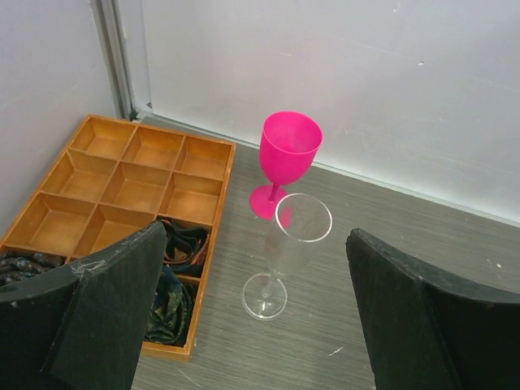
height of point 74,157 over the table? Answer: Its height is 3.3 centimetres.
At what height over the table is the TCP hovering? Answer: The tips are 31.6 centimetres up.
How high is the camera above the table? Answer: The camera is at 44.4 centimetres.
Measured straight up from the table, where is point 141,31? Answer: Its height is 15.9 centimetres.
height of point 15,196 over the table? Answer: Its height is 3.5 centimetres.
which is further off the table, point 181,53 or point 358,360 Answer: Point 181,53 is higher.
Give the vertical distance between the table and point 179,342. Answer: Its height is 4.5 centimetres.
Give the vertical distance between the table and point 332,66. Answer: It's 19.1 centimetres up.
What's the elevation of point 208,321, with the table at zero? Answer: It's 0.0 centimetres up.
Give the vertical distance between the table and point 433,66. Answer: It's 23.4 centimetres up.
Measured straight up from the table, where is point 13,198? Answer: It's 3.7 centimetres up.
